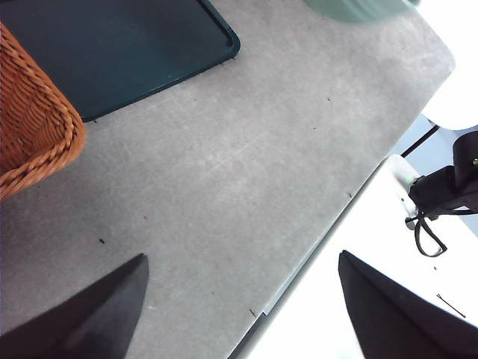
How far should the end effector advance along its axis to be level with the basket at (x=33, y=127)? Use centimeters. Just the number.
17.4

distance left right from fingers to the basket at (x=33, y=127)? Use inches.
left: 6.9

